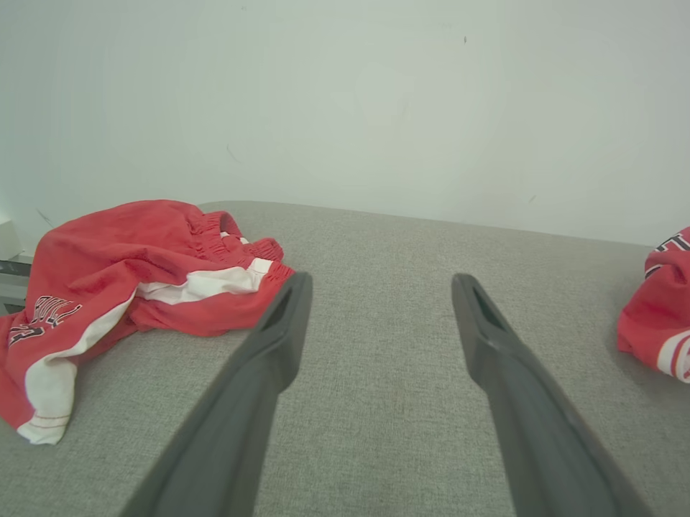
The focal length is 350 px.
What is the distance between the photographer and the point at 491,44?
0.55m

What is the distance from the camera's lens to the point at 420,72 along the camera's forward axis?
1.916ft

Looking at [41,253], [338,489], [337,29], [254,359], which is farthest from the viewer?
[337,29]

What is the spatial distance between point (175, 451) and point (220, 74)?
698 millimetres

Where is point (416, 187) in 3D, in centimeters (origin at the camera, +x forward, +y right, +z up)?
(66.8, 13.9, 13.9)

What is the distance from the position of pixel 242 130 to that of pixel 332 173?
0.601 ft

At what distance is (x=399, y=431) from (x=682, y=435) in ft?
0.63

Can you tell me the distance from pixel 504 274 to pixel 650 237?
1.774 feet

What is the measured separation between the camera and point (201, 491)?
0.05 m

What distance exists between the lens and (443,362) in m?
0.25

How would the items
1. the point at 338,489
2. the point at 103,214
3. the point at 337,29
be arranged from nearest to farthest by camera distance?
1. the point at 338,489
2. the point at 103,214
3. the point at 337,29

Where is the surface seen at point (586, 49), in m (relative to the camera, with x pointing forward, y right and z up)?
(0.533, 0.392, 0.342)

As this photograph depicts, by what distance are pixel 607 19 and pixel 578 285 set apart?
0.47m

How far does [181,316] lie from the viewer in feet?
0.86

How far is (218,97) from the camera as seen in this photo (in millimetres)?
644

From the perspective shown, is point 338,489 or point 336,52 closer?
point 338,489

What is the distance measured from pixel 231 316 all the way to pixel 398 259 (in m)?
0.19

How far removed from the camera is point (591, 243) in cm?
45.1

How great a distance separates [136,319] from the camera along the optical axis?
26.7 centimetres

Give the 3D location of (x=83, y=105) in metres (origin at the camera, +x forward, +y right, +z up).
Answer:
(0.680, -0.498, 0.291)

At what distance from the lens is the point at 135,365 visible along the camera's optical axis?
9.78 inches

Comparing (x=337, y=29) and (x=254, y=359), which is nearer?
(x=254, y=359)

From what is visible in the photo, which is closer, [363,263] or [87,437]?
[87,437]
